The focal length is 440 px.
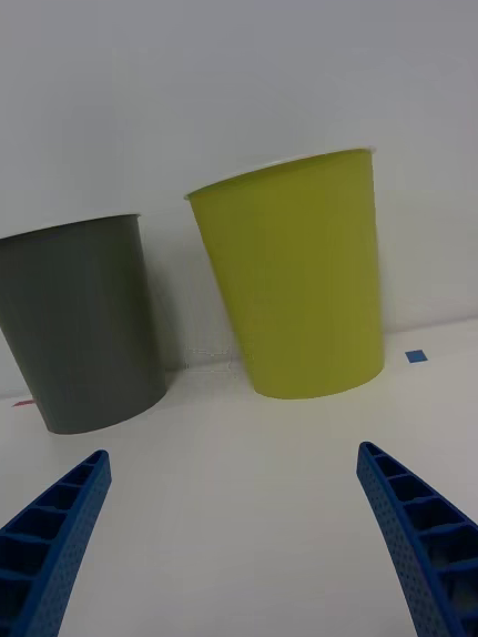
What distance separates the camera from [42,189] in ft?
2.03

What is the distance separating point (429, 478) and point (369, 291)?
216 millimetres

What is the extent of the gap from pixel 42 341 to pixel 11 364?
0.29 m

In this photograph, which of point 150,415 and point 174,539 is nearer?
point 174,539

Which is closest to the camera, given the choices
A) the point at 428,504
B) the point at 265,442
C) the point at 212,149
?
the point at 428,504

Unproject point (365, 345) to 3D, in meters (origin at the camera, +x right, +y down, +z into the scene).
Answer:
(0.133, 0.029, 0.458)

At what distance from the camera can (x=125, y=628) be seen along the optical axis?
0.22m

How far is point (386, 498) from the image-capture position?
12.0cm

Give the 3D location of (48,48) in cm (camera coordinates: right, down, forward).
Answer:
(-24.5, -34.8, 56.3)

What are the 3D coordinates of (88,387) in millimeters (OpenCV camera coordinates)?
(-170, 78, 486)

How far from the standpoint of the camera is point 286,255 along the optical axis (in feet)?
1.37

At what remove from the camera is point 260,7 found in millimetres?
525

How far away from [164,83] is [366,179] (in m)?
0.30

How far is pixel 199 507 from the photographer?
12.23 inches

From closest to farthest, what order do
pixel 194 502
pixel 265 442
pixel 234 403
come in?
pixel 194 502 → pixel 265 442 → pixel 234 403

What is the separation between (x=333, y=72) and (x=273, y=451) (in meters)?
0.45

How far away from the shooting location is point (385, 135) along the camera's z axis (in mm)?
547

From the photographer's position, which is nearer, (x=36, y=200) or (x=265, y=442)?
(x=265, y=442)

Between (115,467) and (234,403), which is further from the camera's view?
(234,403)

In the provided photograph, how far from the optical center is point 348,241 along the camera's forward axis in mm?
423

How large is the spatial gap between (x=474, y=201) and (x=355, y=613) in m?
0.52

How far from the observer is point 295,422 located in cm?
41.0

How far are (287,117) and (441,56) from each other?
0.616 ft
